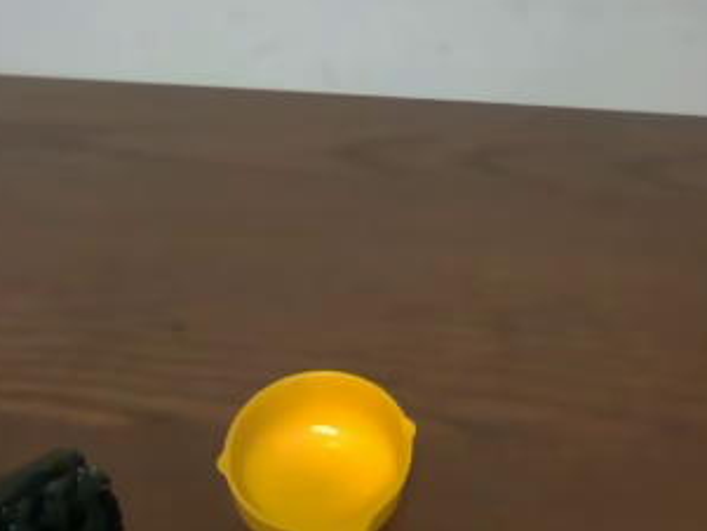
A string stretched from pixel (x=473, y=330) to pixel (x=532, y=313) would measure 1.3 inches.
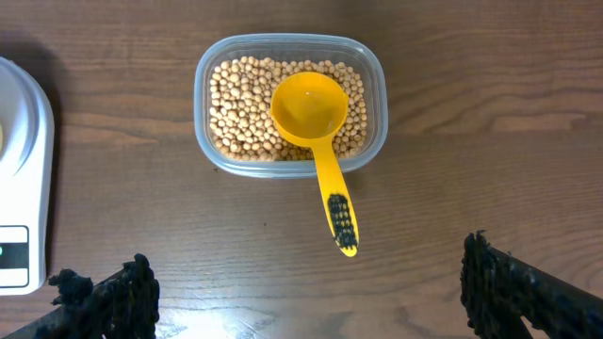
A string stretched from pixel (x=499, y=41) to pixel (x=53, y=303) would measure 21.4 inches.
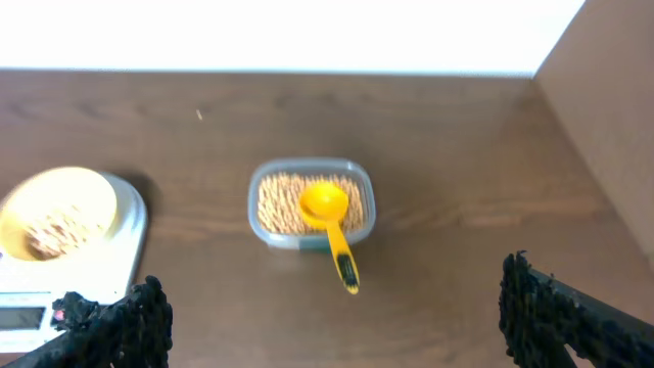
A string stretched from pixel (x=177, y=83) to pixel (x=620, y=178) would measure 31.1 inches.
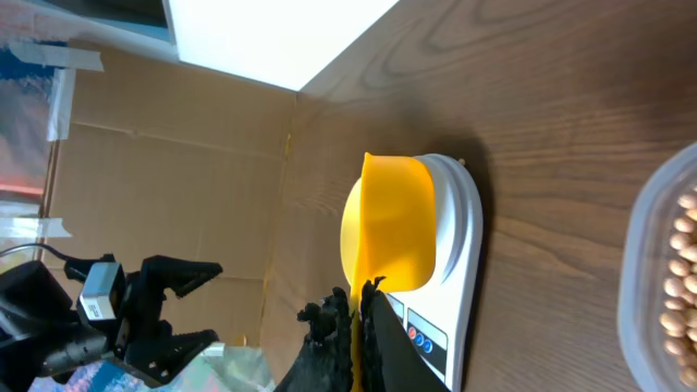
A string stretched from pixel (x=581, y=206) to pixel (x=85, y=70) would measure 45.0 inches.
